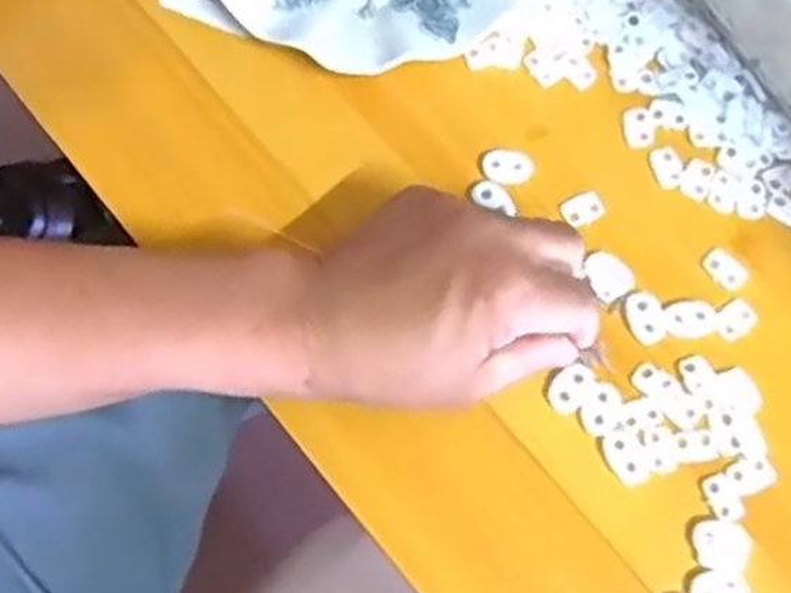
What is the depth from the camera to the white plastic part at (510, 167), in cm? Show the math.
Edges: (480, 165), (534, 169)
True size across the view ≈ 2.5 cm
Size in the image = √((534 - 480)² + (169 - 165)²) = 54 px
Focal length ≈ 980 px
Depth = focal length × true size / size in the image = 980 × 2.5 / 54 = 45.4 cm
